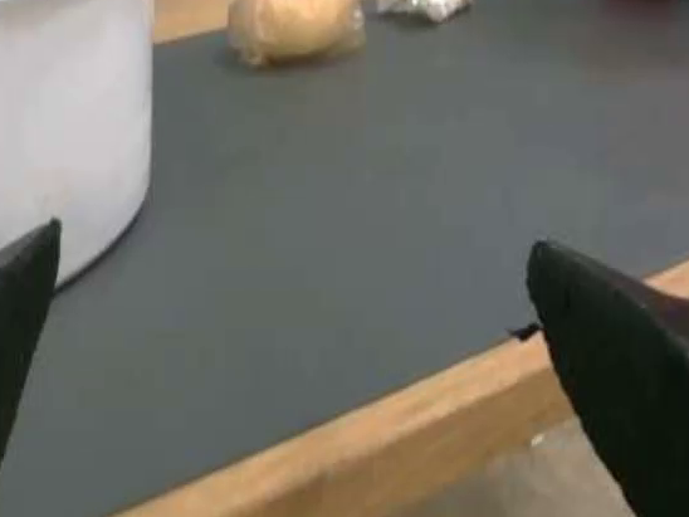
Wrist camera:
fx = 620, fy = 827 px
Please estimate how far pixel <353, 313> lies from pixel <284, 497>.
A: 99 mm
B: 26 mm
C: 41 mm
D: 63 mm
D
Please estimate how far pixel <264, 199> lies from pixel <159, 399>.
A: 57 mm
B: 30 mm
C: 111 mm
C
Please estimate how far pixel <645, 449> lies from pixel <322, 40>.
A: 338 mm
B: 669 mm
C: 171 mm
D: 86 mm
A
